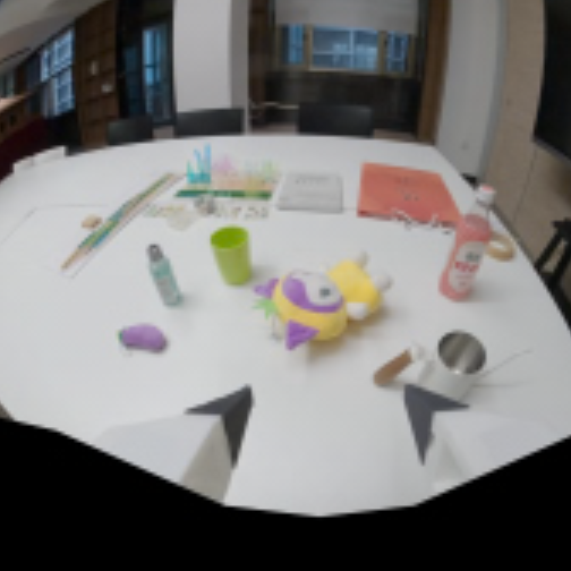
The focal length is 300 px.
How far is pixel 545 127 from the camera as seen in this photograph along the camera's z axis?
942mm

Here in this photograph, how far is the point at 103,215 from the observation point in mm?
799

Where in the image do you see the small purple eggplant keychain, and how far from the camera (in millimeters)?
(144,338), 436 millimeters

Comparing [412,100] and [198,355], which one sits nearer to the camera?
[198,355]

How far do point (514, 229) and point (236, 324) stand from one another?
2.431 metres

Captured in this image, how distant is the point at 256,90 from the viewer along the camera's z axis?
361.4 centimetres

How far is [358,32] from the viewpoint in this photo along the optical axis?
3177 mm

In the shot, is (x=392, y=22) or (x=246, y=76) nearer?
(x=246, y=76)

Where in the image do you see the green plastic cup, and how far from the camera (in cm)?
(232, 253), 50.2 cm

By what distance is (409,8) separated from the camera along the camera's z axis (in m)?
2.669

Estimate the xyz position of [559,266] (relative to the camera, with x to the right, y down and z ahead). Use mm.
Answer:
(1511, -47, 1122)

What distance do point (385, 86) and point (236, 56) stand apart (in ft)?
9.074

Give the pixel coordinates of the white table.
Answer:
(42, 249)

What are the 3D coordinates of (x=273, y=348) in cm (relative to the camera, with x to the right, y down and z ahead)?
(-2.0, 9.8, 45.5)

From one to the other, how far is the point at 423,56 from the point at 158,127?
15.705 ft

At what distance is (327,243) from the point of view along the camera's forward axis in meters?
0.650

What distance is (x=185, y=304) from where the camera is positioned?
0.528m

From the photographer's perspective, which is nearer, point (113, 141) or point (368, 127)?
point (368, 127)

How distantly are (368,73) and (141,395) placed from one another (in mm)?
4972

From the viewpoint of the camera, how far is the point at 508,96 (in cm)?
162.9
